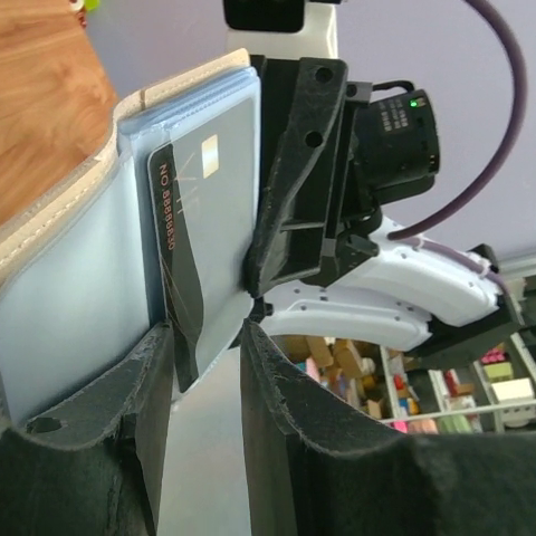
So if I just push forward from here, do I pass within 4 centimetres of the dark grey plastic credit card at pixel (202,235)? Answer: yes
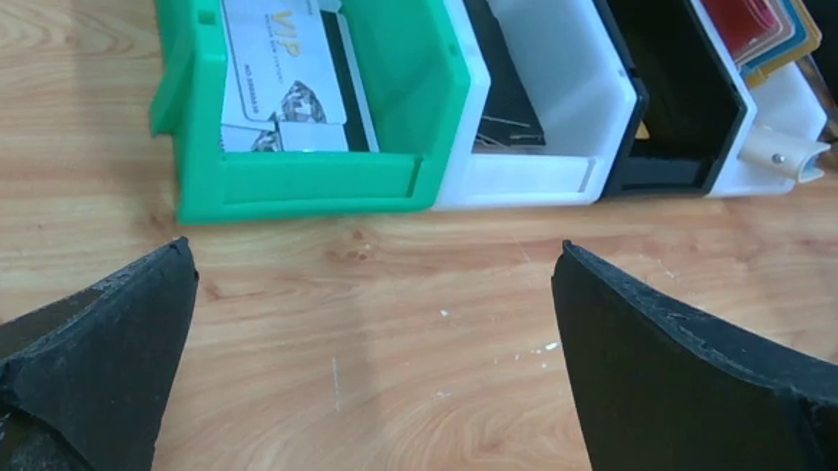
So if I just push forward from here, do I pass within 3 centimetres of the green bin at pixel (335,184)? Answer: no
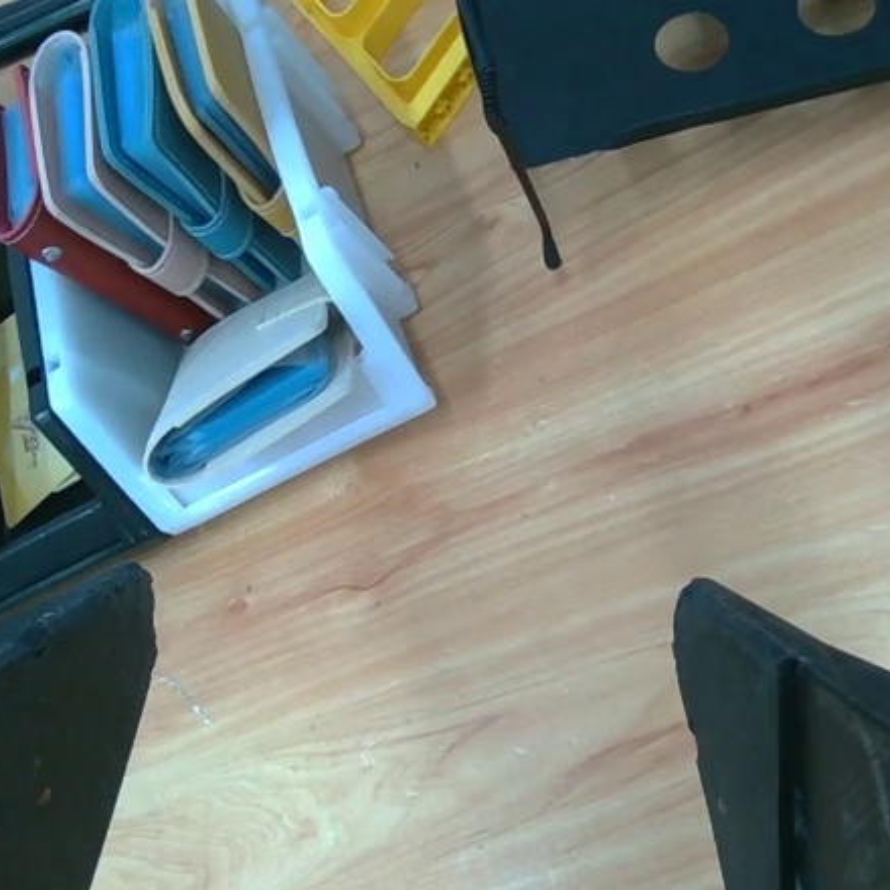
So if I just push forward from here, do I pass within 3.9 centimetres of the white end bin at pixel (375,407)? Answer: no
